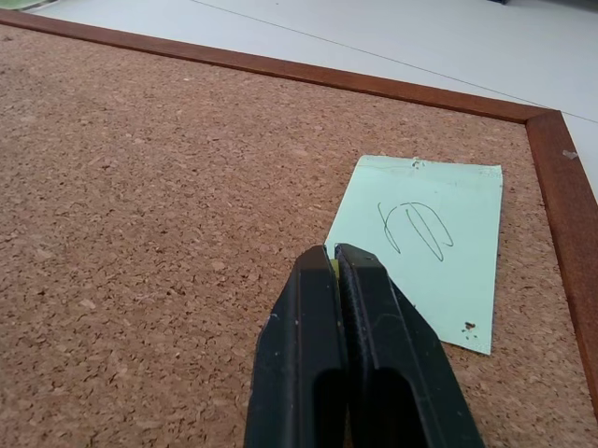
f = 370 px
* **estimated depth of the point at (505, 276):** 11.0 centimetres.
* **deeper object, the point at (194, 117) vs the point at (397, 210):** The point at (194, 117).
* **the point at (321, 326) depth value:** 6.6 centimetres.
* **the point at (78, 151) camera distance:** 14.2 centimetres.
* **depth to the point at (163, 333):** 9.2 centimetres.
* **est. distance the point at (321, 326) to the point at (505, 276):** 7.4 centimetres.
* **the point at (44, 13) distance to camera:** 26.3 centimetres.
